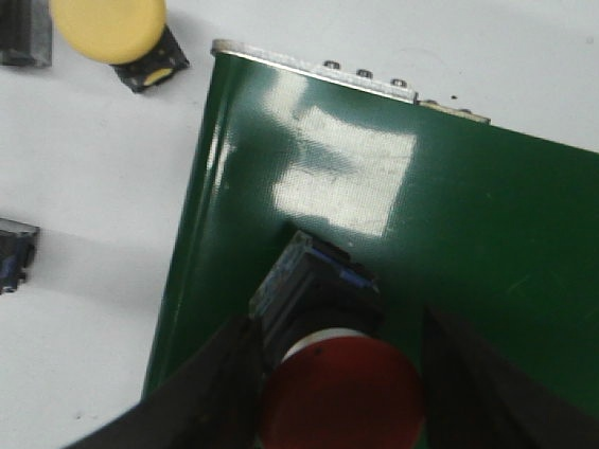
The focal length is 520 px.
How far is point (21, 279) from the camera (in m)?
0.250
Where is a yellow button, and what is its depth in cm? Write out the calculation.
Location: (109, 31)
Endpoints: (60, 32), (161, 32)
Apparent span = 161 - 60 = 101 px
Real span ≈ 3.4 cm
Distance from the camera = focal length × real span / apparent span = 520 × 3.4 / 101 = 17.5 cm
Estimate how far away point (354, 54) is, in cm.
26.9
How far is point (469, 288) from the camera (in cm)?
21.9
